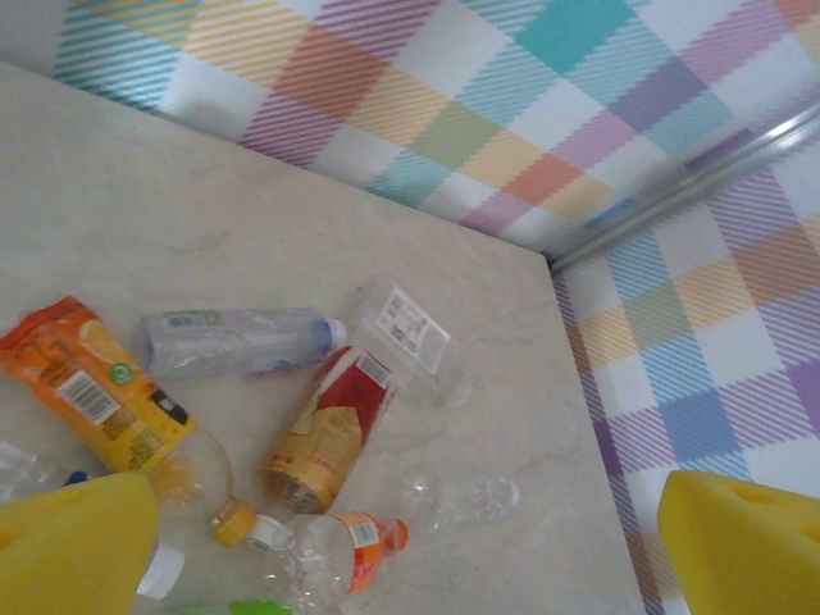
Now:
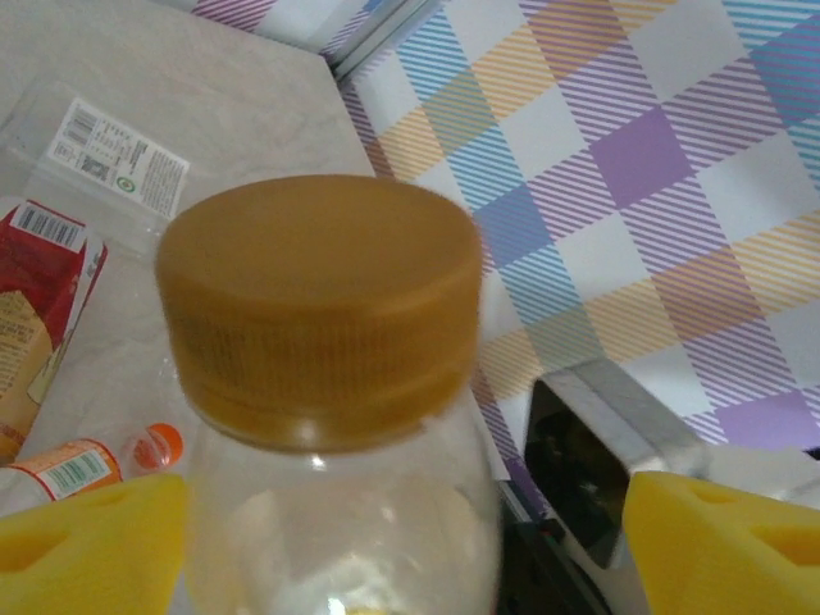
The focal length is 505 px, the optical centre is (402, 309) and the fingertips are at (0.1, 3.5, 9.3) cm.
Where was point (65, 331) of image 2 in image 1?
[368, 437]
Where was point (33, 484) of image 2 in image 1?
[347, 532]
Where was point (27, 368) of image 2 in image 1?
[348, 456]
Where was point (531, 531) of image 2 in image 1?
out of view
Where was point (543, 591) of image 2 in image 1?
out of view
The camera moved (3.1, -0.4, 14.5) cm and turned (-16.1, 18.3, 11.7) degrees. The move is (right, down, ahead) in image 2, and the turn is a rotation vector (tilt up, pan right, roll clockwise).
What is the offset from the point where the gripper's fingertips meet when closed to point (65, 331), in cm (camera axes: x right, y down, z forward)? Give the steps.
Same point in image 1: (368, 437)
Lens distortion: small
Without the rotation = (368, 437) rotated by (16.1, -18.3, -11.7) degrees = (215, 317)
Shift in x = 215 − 65 = 150 px
Pixels from centre = 215 − 402 = -187 px
Depth = (focal length × move right − pixels from centre × move ahead) ÷ shift = (505 × 3.1 − (-187) × 14.5) ÷ 150 = (1565.5 − (-2711.5)) ÷ 150 = 4277 ÷ 150 = 28.5 cm
Right of the camera ≈ -19.3 cm
Down from the camera ≈ 1.3 cm
From the fingertips = (right, down, depth) − fingertips = (-19.3, 1.3, 28.5) − (0.1, 3.5, 9.3) = (-19.4, -2.2, 19.2) cm
Between the fingers? no
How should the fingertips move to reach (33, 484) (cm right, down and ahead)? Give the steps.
Same point in image 1: (347, 532)
Lens distortion: small
Without the rotation = (347, 532) rotated by (16.1, -18.3, -11.7) degrees = (218, 410)
Shift in x = 218 − 33 = 185 px
Pixels from centre = 218 − 402 = -184 px
Depth = (focal length × move right − pixels from centre × move ahead) ÷ shift = (505 × 3.1 − (-184) × 14.5) ÷ 185 = (1565.5 − (-2668)) ÷ 185 = 4233.5 ÷ 185 = 22.9 cm
Right of the camera ≈ -17.0 cm
Down from the camera ≈ 8.1 cm
From the fingertips = (right, down, depth) − fingertips = (-17.0, 8.1, 22.9) − (0.1, 3.5, 9.3) = (-17.1, 4.6, 13.6) cm
Between the fingers? no
